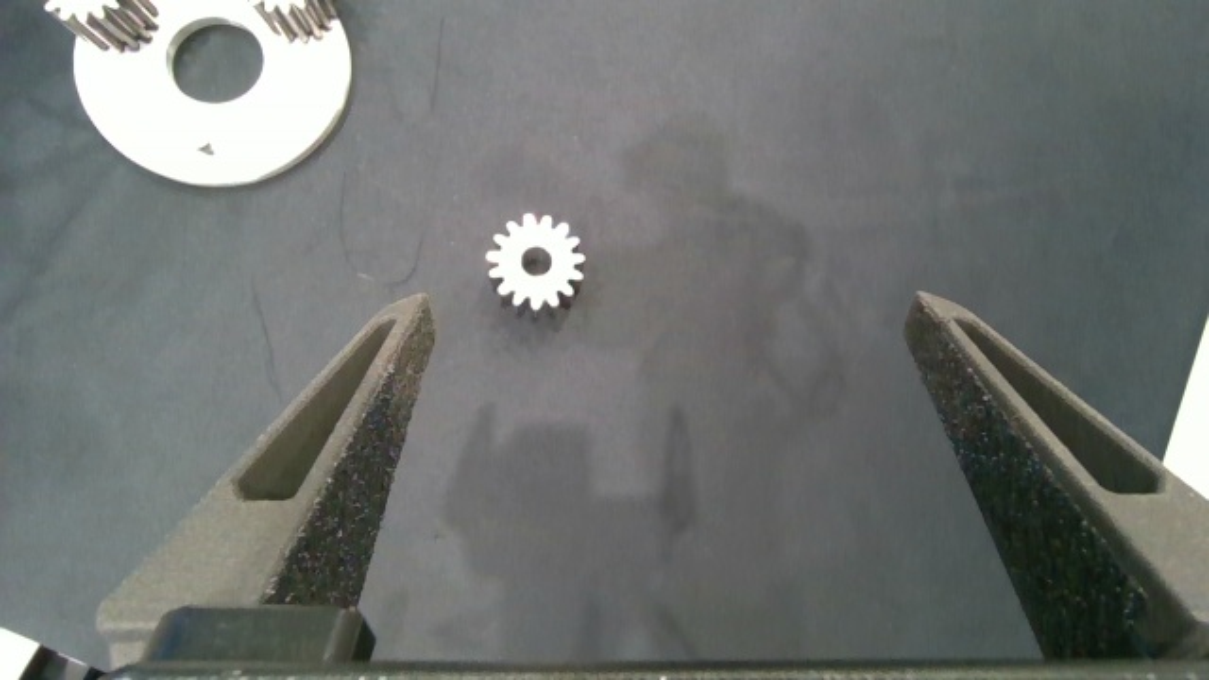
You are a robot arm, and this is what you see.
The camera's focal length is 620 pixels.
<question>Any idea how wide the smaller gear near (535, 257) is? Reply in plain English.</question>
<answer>Measured across, the smaller gear near (535, 257) comes to 0.046 meters.</answer>
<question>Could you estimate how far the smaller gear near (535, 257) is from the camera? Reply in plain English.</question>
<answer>Along the camera's viewing axis, the smaller gear near (535, 257) is 0.328 meters out.</answer>
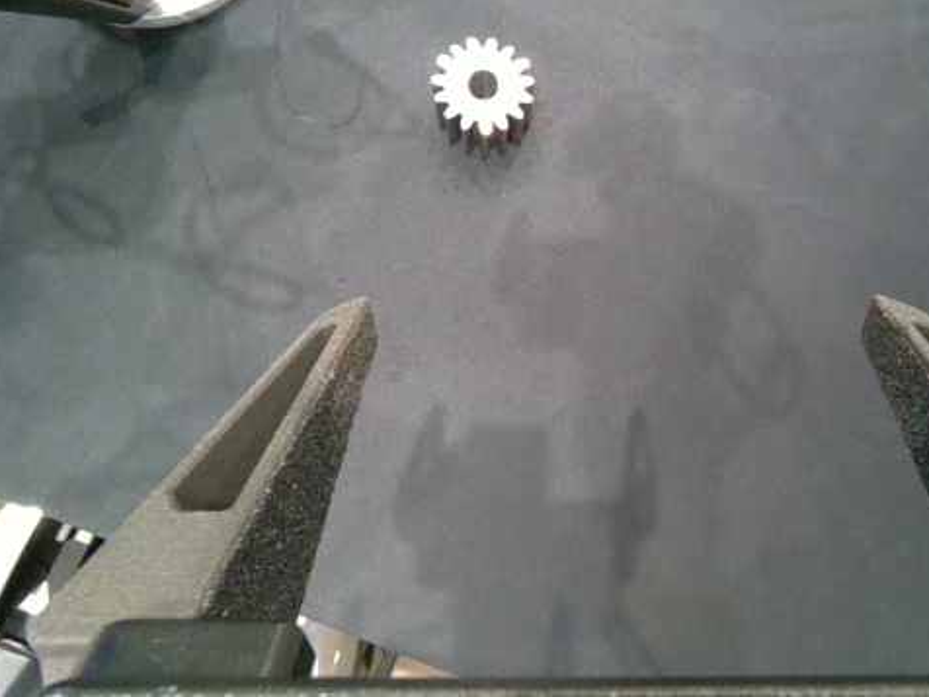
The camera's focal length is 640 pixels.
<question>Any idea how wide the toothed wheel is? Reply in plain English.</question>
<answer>Measured across, the toothed wheel comes to 0.047 meters.</answer>
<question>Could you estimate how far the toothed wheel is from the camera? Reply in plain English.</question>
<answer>Along the camera's viewing axis, the toothed wheel is 0.319 meters out.</answer>
